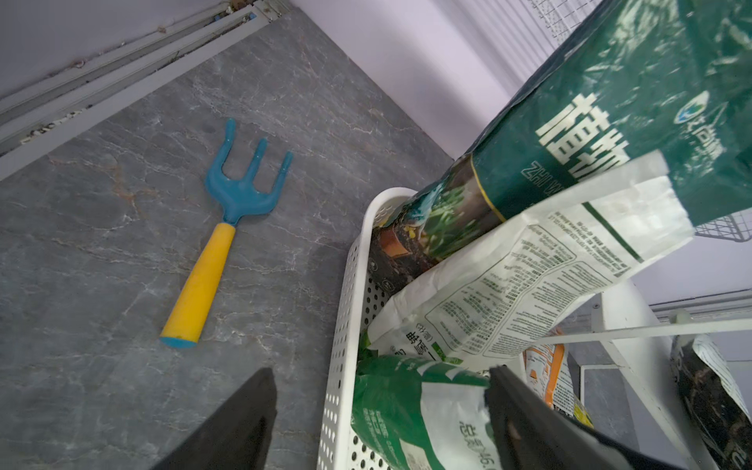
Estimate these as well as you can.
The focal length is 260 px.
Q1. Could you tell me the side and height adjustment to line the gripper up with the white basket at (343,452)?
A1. Left: 0.024 m and down: 0.117 m.

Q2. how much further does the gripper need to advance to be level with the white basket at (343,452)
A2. 0.033 m.

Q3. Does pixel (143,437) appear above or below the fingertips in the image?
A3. Below.

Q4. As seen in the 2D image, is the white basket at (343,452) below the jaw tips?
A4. Yes.

